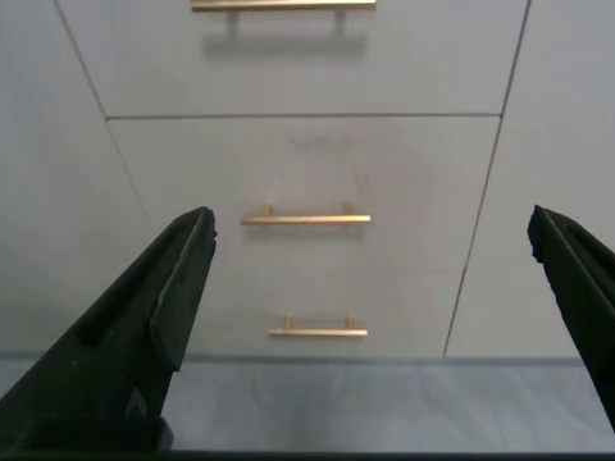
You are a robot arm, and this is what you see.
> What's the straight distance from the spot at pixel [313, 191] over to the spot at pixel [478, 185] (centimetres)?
Straight line: 19.5 cm.
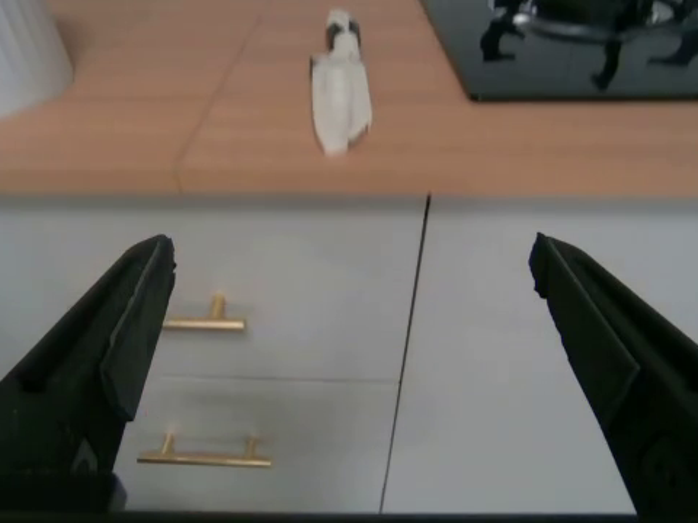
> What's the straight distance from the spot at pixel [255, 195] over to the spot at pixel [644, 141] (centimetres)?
Straight line: 27.3 cm.
